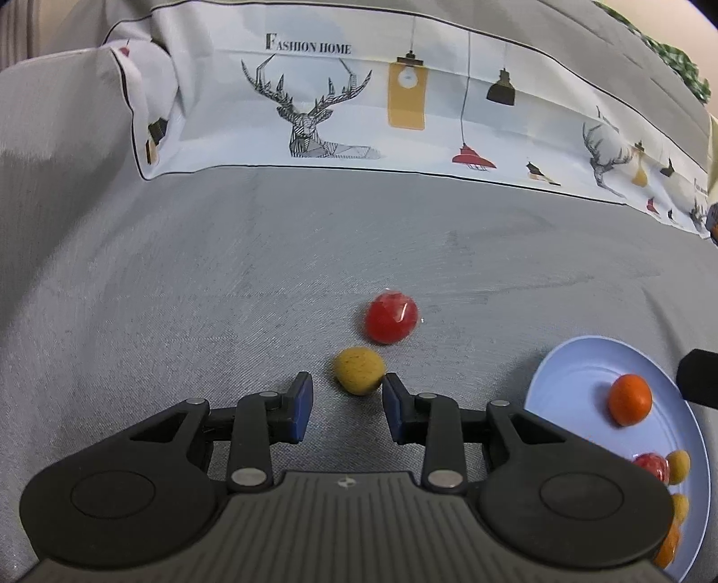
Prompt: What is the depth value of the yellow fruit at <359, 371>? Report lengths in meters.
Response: 0.167

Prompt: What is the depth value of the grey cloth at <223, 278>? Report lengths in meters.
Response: 0.224

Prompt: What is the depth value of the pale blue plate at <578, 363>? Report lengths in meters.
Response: 0.191

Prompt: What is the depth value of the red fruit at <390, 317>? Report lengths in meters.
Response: 0.195

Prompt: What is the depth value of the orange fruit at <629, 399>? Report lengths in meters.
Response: 0.158

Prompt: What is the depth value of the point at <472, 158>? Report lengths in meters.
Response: 0.468

